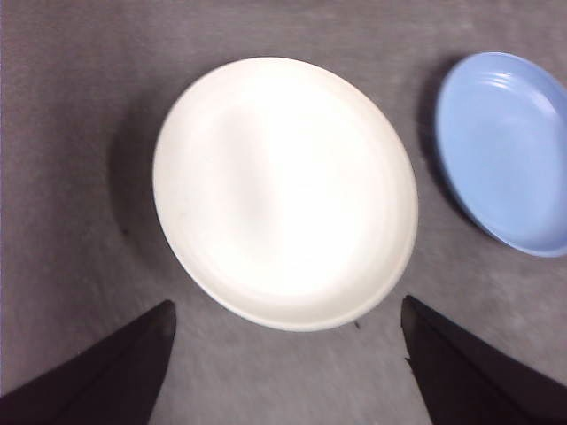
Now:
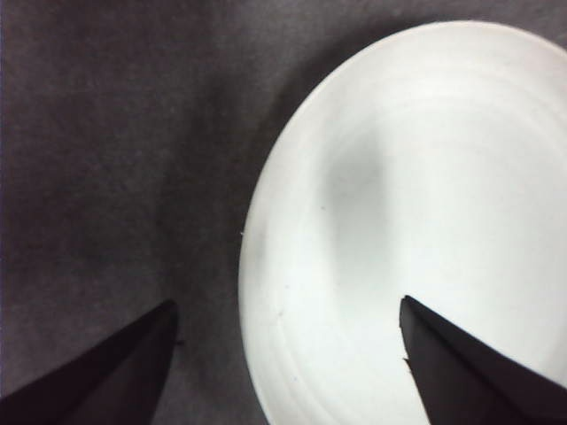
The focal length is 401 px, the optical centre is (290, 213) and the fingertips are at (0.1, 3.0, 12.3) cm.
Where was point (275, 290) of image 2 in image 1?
[178, 198]
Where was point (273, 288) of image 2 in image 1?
[177, 194]
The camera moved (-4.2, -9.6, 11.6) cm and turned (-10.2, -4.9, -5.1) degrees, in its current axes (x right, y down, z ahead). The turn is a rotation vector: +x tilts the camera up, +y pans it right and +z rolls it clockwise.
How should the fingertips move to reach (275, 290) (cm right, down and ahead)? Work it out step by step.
In image 1: (178, 198)
Lens distortion: small
Corrected for the turn = (178, 198) rotated by (10.2, 4.9, 5.1) degrees = (217, 118)
Parallax in y = 118 − 290 = -172 px
Pixels from centre = 118 − 213 = -95 px
Depth = (focal length × move down − pixels from centre × move ahead) / parallax = (401 × (-9.6) − (-95) × 11.6) / (-172) = (-3849.6 − (-1102)) / (-172) = -2747.6 / (-172) = 16.0 cm
Right of the camera = (x − centre x) × depth / focal length = (275 − 290) × 16.0 / 401 = -0.6 cm
Down from the camera = (y − centre y) × depth / focal length = (290 − 213) × 16.0 / 401 = 3.1 cm
From the fingertips = (right, down, depth) − fingertips = (-0.6, 3.1, 16.0) − (0.1, 3.0, 12.3) = (-0.7, 0.1, 3.7) cm
Is that point where the fingertips would close? no
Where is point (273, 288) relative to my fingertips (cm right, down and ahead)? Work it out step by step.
In image 1: (177, 194)
Lens distortion: small
Corrected for the turn = (177, 194) rotated by (10.2, 4.9, 5.1) degrees = (216, 114)
Parallax in y = 114 − 288 = -174 px
Pixels from centre = 114 − 213 = -99 px
Depth = (focal length × move down − pixels from centre × move ahead) / parallax = (401 × (-9.6) − (-99) × 11.6) / (-174) = (-3849.6 − (-1148.4)) / (-174) = -2701.2 / (-174) = 15.5 cm
Right of the camera = (x − centre x) × depth / focal length = (273 − 290) × 15.5 / 401 = -0.7 cm
Down from the camera = (y − centre y) × depth / focal length = (288 − 213) × 15.5 / 401 = 2.9 cm
From the fingertips = (right, down, depth) − fingertips = (-0.7, 2.9, 15.5) − (0.1, 3.0, 12.3) = (-0.8, -0.1, 3.2) cm
Is that point where the fingertips would close? no
